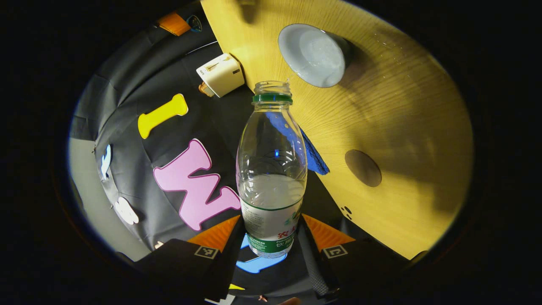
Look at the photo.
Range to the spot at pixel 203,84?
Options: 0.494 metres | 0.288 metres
0.494 metres

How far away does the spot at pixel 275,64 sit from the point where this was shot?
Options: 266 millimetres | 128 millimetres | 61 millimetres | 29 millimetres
266 millimetres

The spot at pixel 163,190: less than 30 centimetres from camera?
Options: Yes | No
No

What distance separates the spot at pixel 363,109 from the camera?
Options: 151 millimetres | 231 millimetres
151 millimetres

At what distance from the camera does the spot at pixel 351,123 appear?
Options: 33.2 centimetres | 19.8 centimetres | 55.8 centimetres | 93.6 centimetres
19.8 centimetres

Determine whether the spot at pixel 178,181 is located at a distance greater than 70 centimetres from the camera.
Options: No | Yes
No

